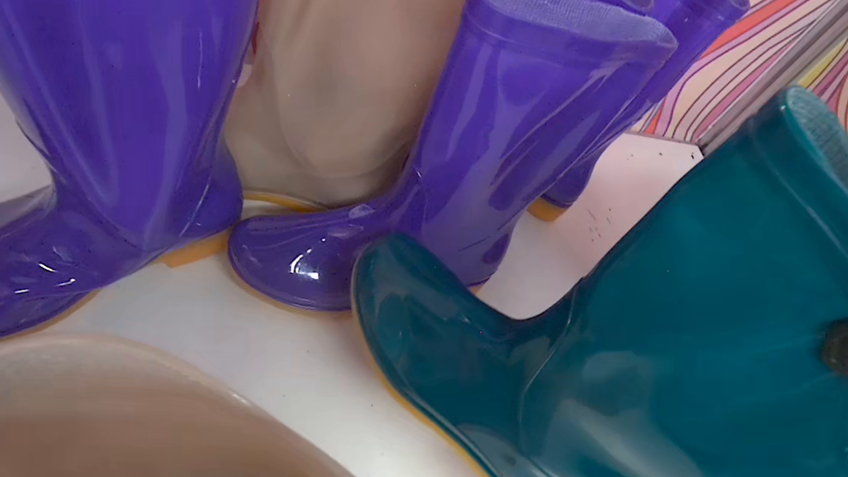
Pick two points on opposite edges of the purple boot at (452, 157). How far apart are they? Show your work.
Real span ≈ 29.1 cm
Edges: (308, 309), (600, 3)
Span in pixels = √((600 - 308)² + (309 - 3)²) = 423 px
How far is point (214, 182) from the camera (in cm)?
36.4
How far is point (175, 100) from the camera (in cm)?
26.8
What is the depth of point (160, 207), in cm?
31.3
